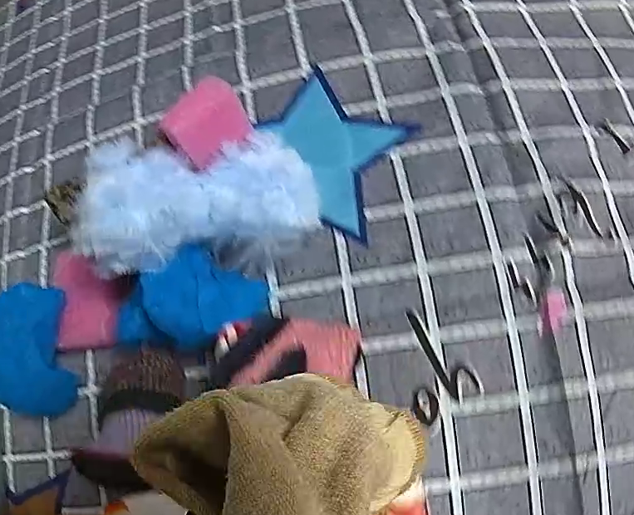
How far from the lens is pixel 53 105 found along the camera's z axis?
1.301 ft

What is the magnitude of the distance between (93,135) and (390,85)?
22.3cm

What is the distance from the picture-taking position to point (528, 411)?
243mm

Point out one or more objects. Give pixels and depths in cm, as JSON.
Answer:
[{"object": "tan sock", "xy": [286, 513], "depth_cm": 7.5}, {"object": "blanket", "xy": [605, 242], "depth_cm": 26.5}]

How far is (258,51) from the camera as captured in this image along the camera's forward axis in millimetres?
361

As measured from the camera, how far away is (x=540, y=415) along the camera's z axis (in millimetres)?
241

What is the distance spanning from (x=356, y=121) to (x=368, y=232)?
0.079 metres

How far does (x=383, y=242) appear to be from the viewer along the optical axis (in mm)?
292

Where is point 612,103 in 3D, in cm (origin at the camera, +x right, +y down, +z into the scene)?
(19.5, -11.5, 29.3)

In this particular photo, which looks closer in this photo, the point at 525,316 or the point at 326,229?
the point at 525,316

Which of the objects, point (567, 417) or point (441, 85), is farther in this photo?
point (441, 85)

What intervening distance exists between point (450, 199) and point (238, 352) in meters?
0.150

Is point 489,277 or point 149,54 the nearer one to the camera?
point 489,277

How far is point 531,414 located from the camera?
242 mm

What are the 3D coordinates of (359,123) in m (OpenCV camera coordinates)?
(0.028, -0.087, 0.322)

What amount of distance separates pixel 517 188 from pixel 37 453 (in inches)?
13.90

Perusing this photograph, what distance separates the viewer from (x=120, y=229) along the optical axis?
24.1 centimetres

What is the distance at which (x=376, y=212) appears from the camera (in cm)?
29.9
